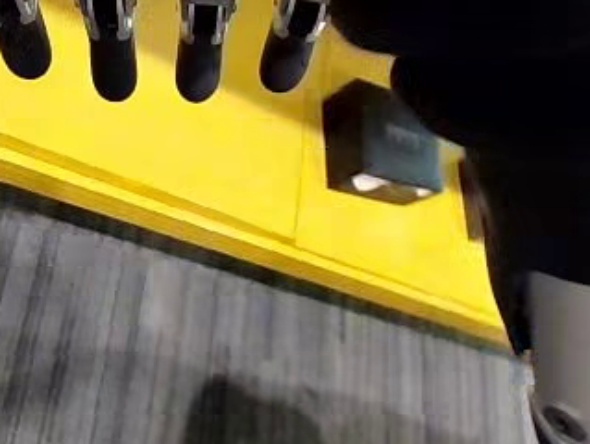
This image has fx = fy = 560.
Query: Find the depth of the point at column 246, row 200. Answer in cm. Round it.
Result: Around 52 centimeters
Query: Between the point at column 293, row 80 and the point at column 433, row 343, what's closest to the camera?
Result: The point at column 293, row 80
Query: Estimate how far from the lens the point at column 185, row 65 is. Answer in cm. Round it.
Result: Around 17 centimeters
